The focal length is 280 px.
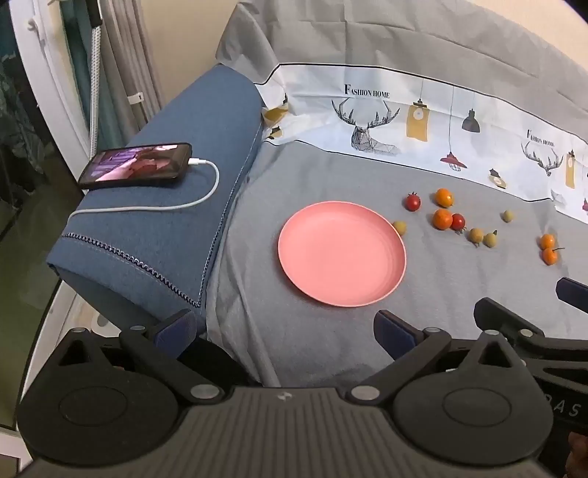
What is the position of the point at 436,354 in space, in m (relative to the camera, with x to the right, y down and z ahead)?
(0.049, 0.035, 0.075)

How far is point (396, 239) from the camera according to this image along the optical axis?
42.1 cm

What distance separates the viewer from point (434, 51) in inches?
19.75

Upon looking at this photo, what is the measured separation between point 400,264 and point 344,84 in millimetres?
514

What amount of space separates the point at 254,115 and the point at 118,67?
1.603 ft

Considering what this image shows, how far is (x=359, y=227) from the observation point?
45.2 cm

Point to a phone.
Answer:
(136, 166)

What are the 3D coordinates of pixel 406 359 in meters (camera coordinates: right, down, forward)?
(0.037, 0.035, 0.074)

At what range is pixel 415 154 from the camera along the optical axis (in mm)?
600

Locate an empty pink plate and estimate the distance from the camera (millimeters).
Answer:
(342, 254), 425 millimeters

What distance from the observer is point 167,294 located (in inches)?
10.81

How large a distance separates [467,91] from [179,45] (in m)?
0.964

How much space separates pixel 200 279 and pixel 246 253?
9.5cm

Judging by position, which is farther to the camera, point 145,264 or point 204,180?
point 204,180

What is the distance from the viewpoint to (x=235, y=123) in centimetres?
47.6

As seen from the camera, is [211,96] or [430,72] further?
[430,72]

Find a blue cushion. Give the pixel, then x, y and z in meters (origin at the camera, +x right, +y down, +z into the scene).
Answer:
(160,239), at (-0.141, -0.008, 0.283)

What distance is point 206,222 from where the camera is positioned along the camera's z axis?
0.367 m

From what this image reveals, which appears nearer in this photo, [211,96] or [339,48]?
[211,96]

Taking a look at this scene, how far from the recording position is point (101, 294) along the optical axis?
0.810ft

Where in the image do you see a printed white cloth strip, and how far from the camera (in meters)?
(423, 118), 0.622 meters
